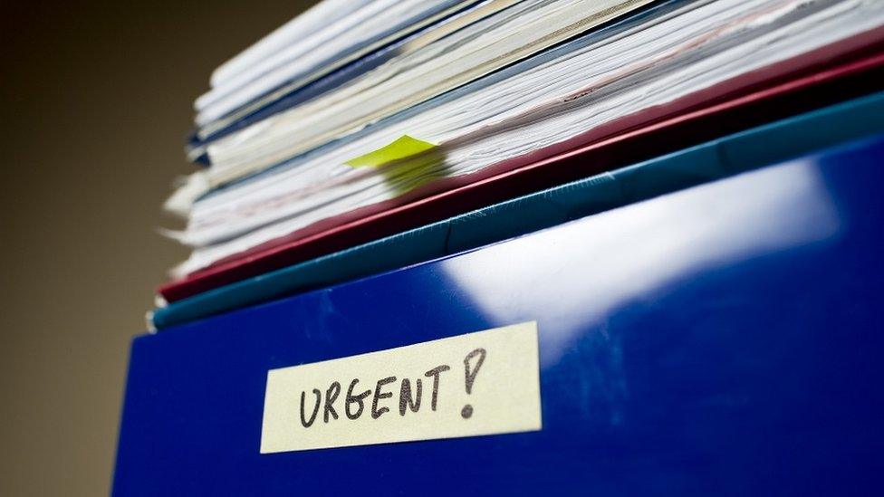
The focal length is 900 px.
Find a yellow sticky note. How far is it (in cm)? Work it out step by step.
Position in the image: (408, 393)
Edges: (264, 417), (538, 374)
Apparent size = sqrt((538 - 264)**2 + (417 - 374)**2) = 277 px
Physical size ~ 7.0 cm
Depth = focal length * physical size / apparent size = 900 * 7.0 / 277 = 22.7 cm
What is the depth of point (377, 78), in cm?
29.0
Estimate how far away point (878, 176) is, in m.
0.183
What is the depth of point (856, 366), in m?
0.178
